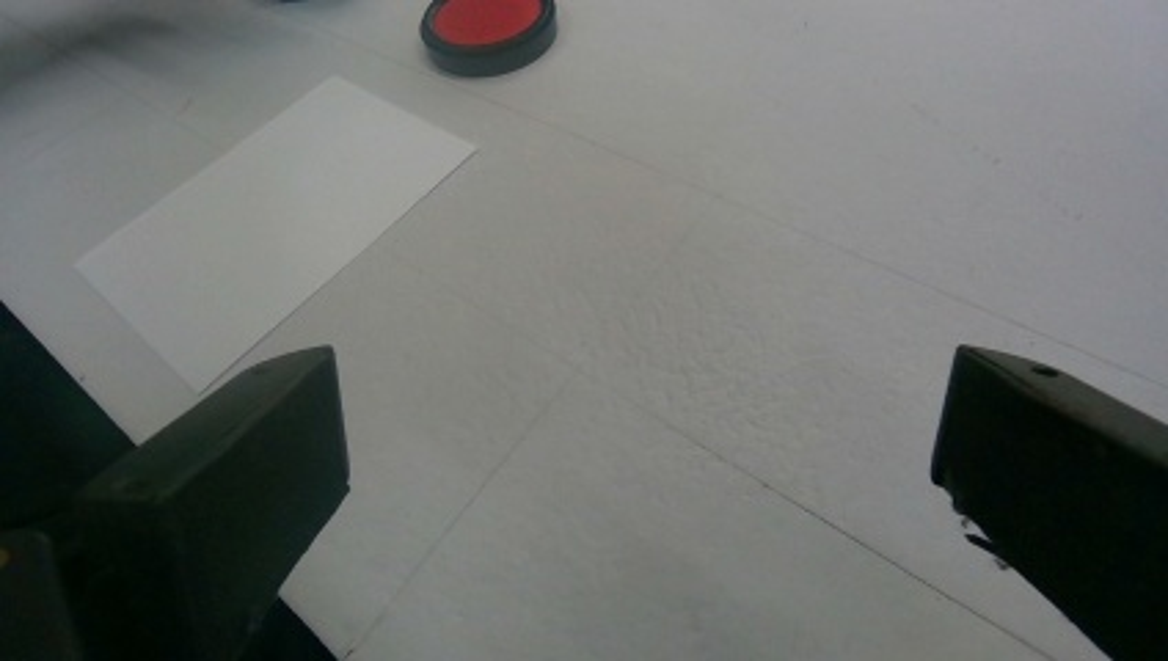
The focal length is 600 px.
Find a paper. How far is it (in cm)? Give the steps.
Position in the image: (276, 218)
Endpoints: (137, 329), (390, 104)
Apparent size = sqrt((390 - 137)^2 + (329 - 104)^2) = 339 px
Actual size ≈ 14.6 cm
Depth = focal length * actual size / apparent size = 600 * 14.6 / 339 = 25.8 cm
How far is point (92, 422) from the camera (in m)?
0.214
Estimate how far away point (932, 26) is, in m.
0.273
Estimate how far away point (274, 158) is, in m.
0.275
